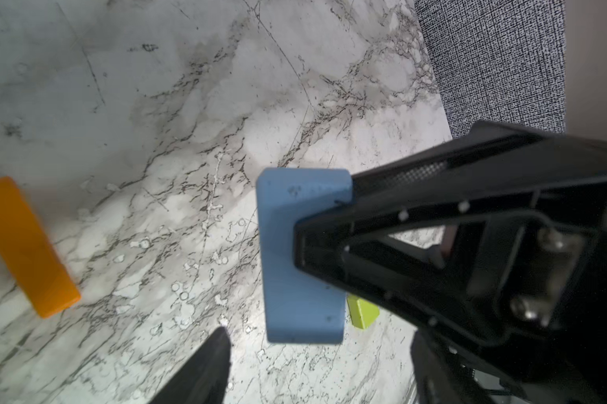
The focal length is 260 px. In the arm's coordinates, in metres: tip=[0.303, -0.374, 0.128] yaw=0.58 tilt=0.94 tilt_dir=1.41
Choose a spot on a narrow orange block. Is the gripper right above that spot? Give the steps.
Narrow orange block: at (6, 217)
Spot straight below the gripper: (317, 344)
Offset right in the image ≈ -0.089 m
Offset up in the image ≈ 0.044 m
Image right, in the arm's axes = (cos(yaw), sin(yaw)) = (cos(0.58), sin(0.58)) = (0.836, 0.548)
Image up, in the arm's axes = (-sin(yaw), cos(yaw)) = (-0.548, 0.836)
Move = offset right × image right + offset up × image up = -0.089 × (0.836, 0.548) + 0.044 × (-0.548, 0.836) = (-0.099, -0.012) m
Target = tip + move = (0.303, -0.374) + (-0.099, -0.012) = (0.204, -0.386) m
Length of the move = √((-0.099)² + (-0.012)²) = 0.100 m
Lined up (within 0.02 m)? 0.100 ≥ 0.02, so no
